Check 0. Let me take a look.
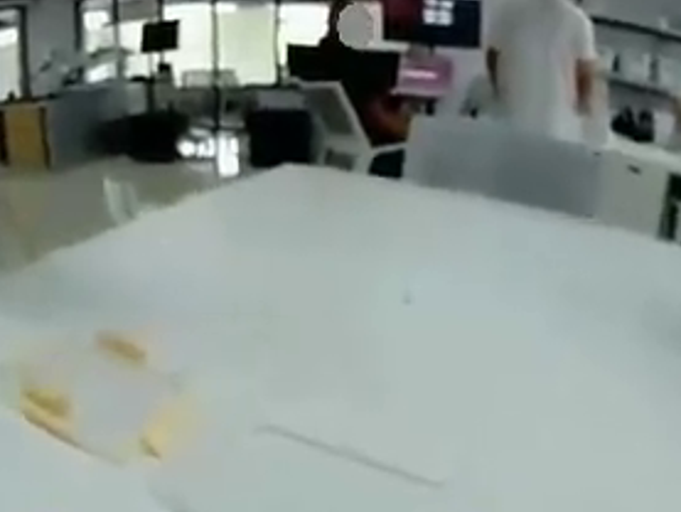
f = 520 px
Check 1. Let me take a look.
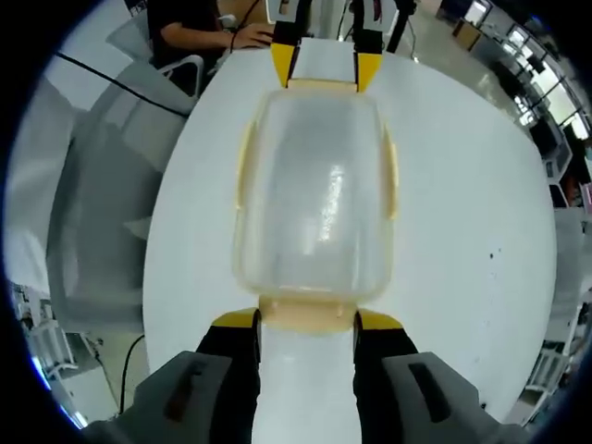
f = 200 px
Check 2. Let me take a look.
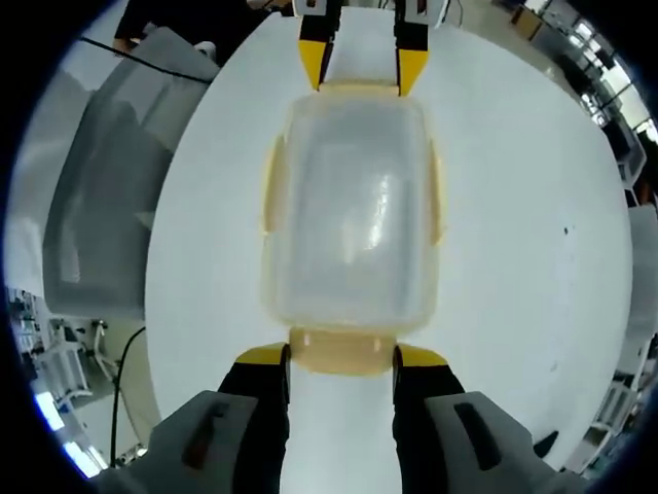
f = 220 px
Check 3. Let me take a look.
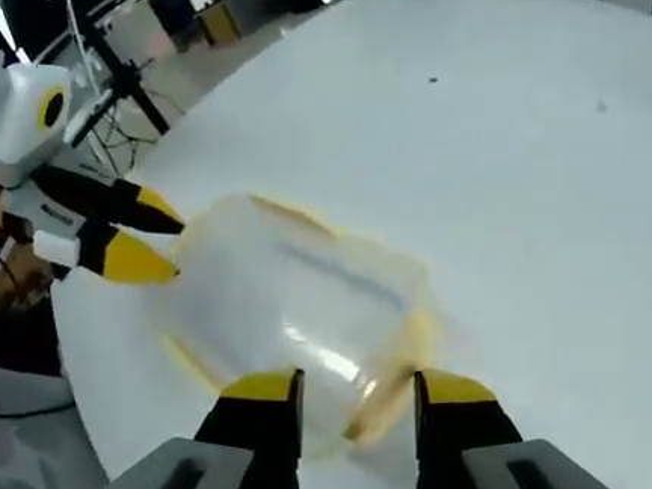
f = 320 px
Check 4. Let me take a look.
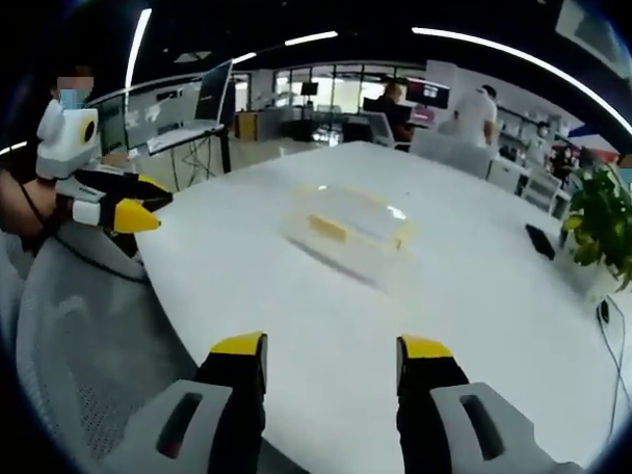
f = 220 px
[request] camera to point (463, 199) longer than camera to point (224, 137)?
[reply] No.
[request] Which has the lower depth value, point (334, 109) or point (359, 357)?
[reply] Point (359, 357).
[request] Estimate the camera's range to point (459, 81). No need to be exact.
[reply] 12 ft.
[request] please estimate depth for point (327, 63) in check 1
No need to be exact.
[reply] 1 ft.
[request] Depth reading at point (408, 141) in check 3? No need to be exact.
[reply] 1 ft.
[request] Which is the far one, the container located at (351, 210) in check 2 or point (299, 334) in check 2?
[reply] The container located at (351, 210) in check 2.
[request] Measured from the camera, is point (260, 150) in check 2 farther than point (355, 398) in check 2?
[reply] Yes.
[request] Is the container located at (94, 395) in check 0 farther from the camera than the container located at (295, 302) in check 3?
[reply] Yes.
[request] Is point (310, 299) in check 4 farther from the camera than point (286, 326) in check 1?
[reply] Yes.
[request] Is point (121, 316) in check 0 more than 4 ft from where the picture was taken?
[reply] No.
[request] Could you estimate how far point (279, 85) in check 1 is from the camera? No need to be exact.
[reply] 1 ft.
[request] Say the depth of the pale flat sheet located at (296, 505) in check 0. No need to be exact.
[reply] 1 ft.
